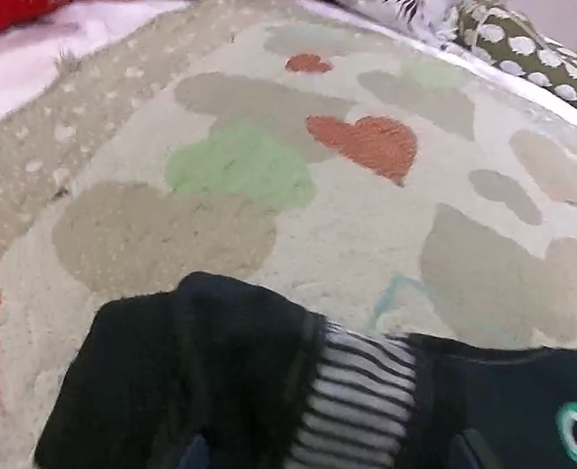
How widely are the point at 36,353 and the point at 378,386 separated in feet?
0.487

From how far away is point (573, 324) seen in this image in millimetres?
230

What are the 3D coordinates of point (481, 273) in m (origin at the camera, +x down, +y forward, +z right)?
(0.021, 0.244, 0.119)

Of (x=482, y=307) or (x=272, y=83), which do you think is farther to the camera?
(x=272, y=83)

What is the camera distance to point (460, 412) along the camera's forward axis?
14.7 centimetres

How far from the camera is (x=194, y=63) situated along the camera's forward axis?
0.371 meters

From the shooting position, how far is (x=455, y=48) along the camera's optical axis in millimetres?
586

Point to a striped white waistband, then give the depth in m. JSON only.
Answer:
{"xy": [341, 468], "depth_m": 0.128}

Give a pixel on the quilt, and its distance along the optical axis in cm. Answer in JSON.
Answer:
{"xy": [265, 172], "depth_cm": 27.3}

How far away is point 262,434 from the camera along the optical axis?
0.125 metres

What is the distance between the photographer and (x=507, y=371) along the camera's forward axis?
0.171 metres

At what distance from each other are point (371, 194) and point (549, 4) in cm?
200.5

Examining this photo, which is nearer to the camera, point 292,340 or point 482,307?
point 292,340

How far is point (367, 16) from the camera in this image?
0.579m

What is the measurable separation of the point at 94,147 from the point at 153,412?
212mm

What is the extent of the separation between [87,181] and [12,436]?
0.160 metres

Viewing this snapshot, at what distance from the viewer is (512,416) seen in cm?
15.4

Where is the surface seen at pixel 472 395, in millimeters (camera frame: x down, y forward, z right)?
(65, 154, 76)
